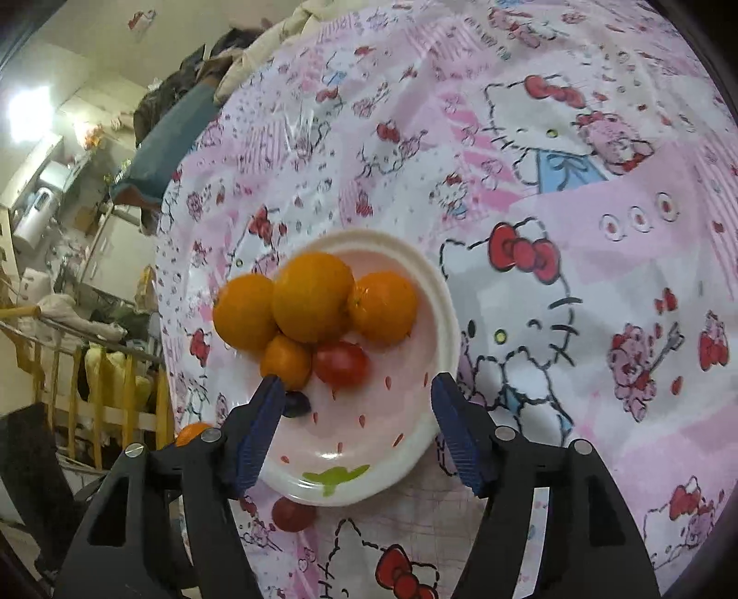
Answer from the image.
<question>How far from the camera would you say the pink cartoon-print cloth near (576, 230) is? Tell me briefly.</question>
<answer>Around 11.7cm.</answer>
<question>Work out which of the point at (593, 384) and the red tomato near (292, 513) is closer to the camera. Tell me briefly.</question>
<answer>It's the point at (593, 384).</answer>
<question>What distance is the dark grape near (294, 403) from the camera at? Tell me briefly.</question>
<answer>I'd estimate 19.4cm.</answer>
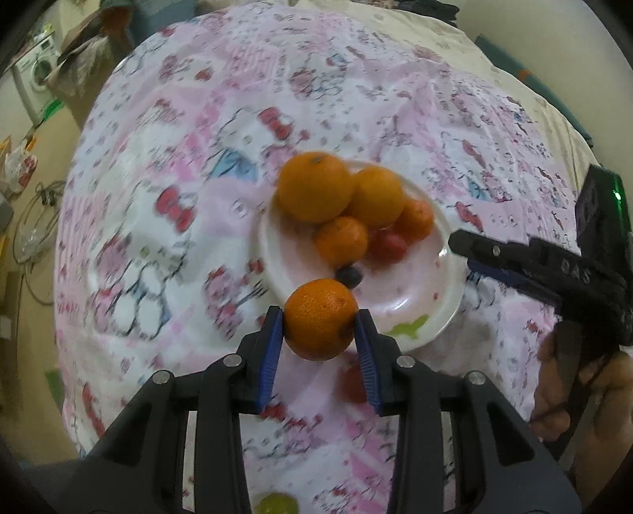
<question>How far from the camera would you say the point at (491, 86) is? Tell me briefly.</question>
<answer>Around 54.8cm.</answer>
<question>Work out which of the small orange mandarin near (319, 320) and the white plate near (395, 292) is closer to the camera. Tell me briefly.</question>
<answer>It's the small orange mandarin.</answer>
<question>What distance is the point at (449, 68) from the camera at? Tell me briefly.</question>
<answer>I'd estimate 37.7cm.</answer>
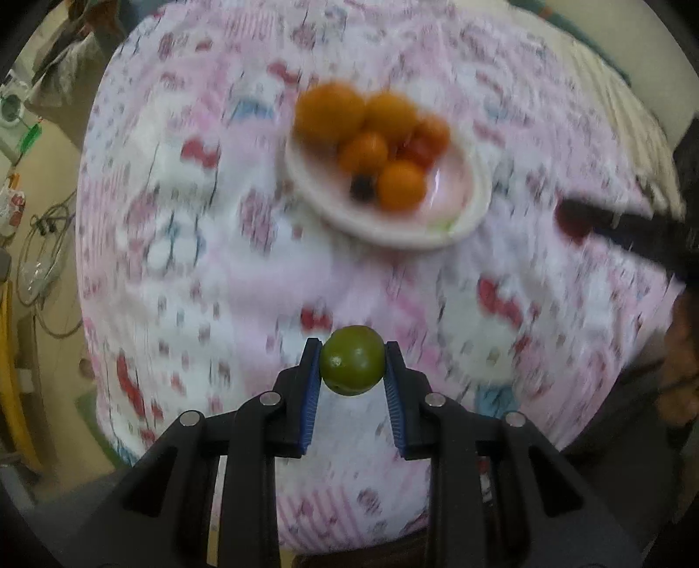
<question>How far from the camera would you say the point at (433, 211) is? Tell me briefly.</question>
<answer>Around 23.8cm.</answer>
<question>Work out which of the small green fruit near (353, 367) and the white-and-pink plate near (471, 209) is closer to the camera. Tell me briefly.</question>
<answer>It's the small green fruit.</answer>
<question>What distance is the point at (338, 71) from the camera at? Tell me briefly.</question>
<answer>I'd estimate 25.6cm.</answer>
